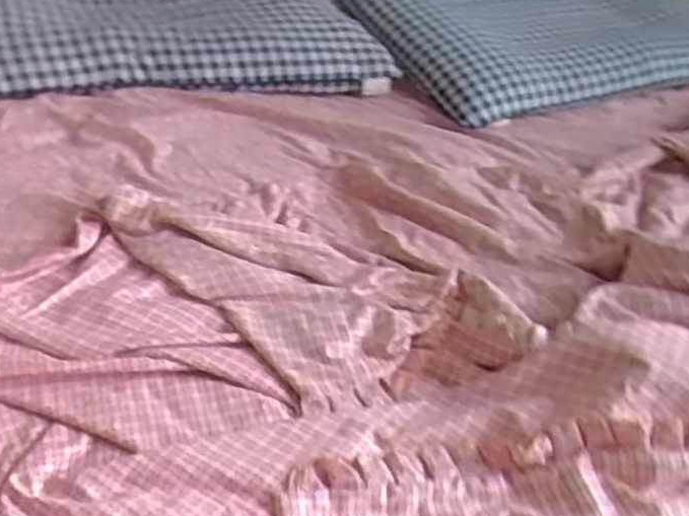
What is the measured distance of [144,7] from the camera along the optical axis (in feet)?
4.36

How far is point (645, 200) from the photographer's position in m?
0.99

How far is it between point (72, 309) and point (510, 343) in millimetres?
404

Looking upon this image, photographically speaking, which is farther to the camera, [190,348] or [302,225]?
[302,225]

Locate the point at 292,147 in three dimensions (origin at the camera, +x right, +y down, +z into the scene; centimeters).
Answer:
(-7.2, -15.4, 106.9)

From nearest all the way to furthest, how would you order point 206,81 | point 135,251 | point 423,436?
point 423,436
point 135,251
point 206,81

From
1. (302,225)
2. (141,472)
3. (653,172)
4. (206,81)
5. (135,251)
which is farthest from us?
(206,81)

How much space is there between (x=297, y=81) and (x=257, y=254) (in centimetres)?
47.4

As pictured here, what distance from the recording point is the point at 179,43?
1.15 meters

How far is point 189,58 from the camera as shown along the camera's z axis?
45.57 inches

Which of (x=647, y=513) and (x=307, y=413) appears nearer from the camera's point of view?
(x=647, y=513)

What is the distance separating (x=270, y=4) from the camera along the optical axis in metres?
1.32

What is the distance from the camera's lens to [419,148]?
3.531 ft

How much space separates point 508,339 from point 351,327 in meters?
0.15

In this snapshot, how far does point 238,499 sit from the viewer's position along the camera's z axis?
574mm

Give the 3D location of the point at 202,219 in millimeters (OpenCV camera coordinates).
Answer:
(-153, -42, 830)

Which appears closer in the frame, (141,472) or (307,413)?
(141,472)

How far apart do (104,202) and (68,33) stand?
1.276ft

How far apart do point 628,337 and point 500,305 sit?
0.13 meters

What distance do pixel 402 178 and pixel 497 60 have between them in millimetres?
368

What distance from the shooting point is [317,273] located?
2.648 feet

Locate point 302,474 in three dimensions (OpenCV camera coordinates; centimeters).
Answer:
(-3.2, 16.5, 59.1)

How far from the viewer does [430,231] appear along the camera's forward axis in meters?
0.91
